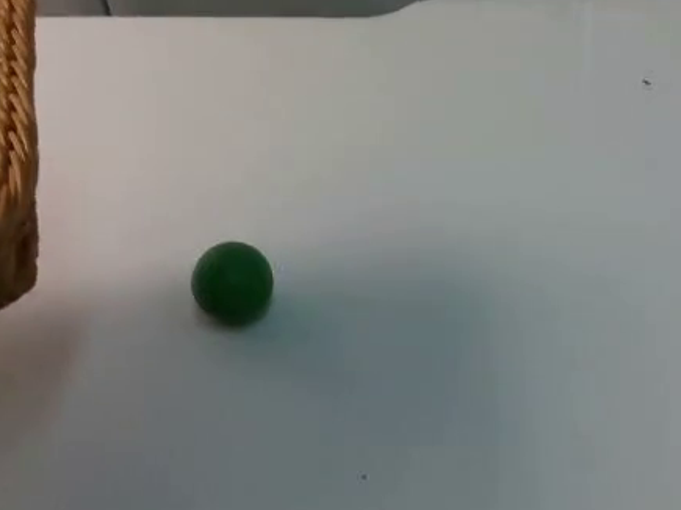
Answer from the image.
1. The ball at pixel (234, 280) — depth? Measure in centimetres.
Looks like 50.8 cm.
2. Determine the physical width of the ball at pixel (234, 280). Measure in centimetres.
It's about 4.3 cm across.
